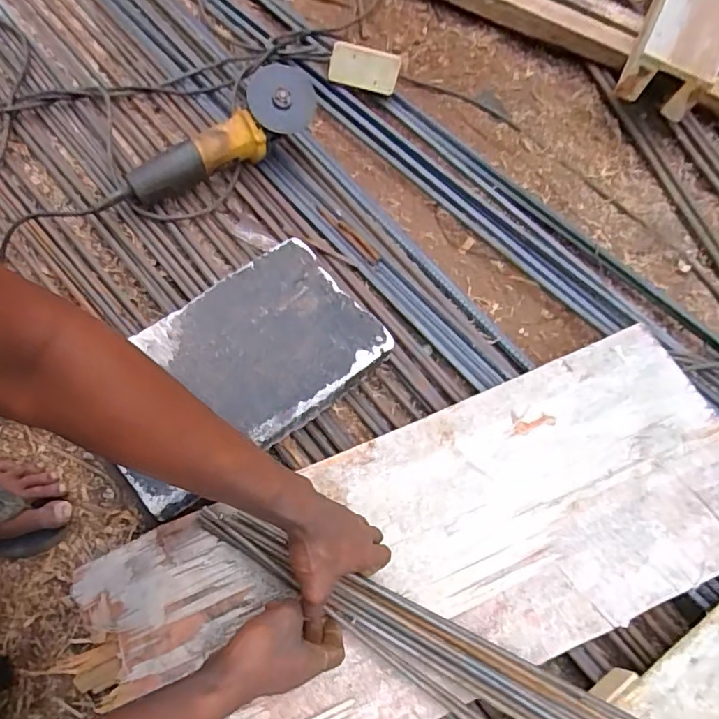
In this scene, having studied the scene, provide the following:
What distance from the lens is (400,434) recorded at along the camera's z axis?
2.216 ft

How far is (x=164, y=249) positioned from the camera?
2.565ft

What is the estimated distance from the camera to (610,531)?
65.5 centimetres

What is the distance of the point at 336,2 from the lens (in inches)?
46.32

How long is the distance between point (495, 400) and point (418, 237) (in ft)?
1.060

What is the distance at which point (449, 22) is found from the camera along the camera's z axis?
46.19 inches

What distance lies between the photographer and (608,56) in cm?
114.0

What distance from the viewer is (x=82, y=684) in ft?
1.630

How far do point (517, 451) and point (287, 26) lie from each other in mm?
856

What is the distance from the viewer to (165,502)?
54.1cm

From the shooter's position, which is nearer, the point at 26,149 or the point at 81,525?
the point at 81,525

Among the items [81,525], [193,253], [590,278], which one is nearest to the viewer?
[81,525]

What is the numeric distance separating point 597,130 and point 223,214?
68.1cm

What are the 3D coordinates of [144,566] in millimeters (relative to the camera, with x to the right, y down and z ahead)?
(-240, 231, 541)

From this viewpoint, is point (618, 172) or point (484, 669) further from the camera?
point (618, 172)

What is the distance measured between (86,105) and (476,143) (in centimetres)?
64.3

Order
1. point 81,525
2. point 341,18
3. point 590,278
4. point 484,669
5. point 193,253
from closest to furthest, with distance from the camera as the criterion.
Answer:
point 484,669 → point 81,525 → point 193,253 → point 590,278 → point 341,18

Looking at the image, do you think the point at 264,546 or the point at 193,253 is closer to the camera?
the point at 264,546

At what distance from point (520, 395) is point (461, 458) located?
0.115 m

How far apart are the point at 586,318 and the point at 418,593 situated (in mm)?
496

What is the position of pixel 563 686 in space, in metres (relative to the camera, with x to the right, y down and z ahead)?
(0.207, 0.341, 0.547)

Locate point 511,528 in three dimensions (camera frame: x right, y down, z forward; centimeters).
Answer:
(17.1, 20.2, 63.7)

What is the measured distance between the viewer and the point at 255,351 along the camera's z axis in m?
0.639
